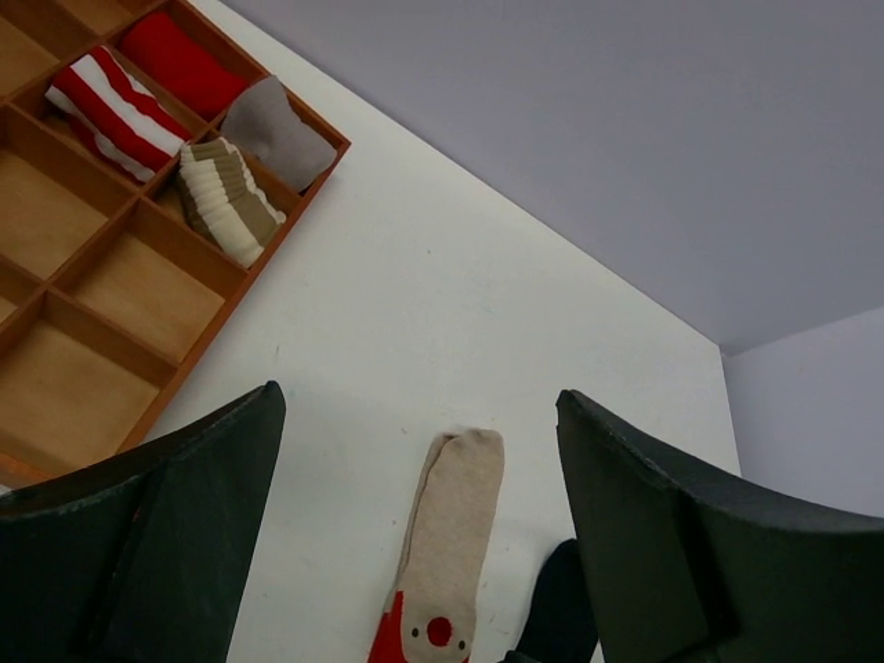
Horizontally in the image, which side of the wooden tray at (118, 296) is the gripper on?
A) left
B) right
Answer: B) right
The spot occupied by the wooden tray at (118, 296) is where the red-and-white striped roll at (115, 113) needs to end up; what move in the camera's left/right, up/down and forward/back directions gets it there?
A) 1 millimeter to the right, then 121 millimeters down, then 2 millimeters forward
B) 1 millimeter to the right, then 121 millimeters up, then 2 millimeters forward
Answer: A) 1 millimeter to the right, then 121 millimeters down, then 2 millimeters forward
